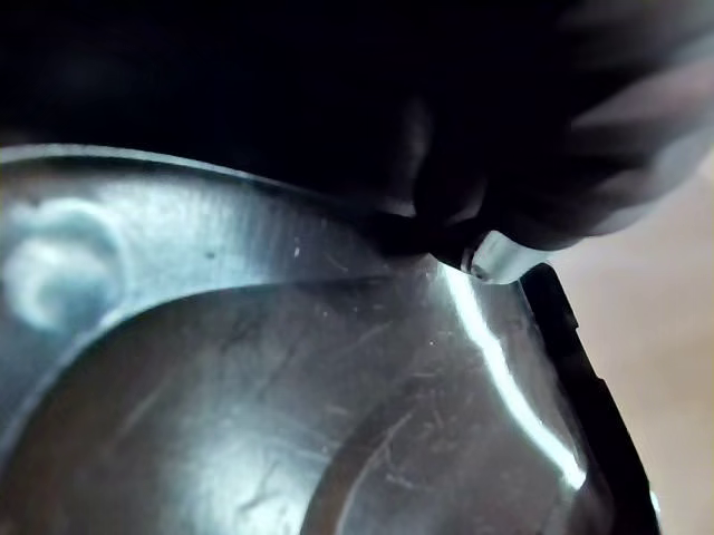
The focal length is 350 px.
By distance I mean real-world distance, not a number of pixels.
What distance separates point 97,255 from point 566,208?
0.105 metres

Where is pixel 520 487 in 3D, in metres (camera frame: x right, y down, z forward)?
(0.052, 0.067, 0.117)

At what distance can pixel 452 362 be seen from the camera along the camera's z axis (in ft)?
0.407

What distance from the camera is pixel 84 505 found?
7.0 cm

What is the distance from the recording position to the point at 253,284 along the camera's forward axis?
101 millimetres

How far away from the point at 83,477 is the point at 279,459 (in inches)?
1.61

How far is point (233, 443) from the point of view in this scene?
0.087m

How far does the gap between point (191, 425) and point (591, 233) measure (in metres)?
0.099

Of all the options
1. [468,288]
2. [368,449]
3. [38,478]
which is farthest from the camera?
[468,288]

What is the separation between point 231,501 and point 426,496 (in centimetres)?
5.5

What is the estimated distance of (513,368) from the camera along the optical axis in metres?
0.136

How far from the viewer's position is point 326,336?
10.6 centimetres

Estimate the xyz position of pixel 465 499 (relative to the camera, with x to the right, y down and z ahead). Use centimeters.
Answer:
(3.1, 6.6, 10.8)

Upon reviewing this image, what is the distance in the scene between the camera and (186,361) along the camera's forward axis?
0.090 metres

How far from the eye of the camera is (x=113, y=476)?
75 millimetres

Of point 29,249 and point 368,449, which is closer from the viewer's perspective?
point 29,249

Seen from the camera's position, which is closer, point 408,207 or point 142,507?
point 142,507

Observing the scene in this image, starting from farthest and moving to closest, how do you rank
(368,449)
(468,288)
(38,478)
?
(468,288) → (368,449) → (38,478)

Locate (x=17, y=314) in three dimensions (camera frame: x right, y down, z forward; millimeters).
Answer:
(-77, 6, 77)

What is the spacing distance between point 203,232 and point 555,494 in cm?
14.0

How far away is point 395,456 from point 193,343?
65 mm

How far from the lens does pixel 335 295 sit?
0.110m

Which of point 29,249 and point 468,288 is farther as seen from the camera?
point 468,288
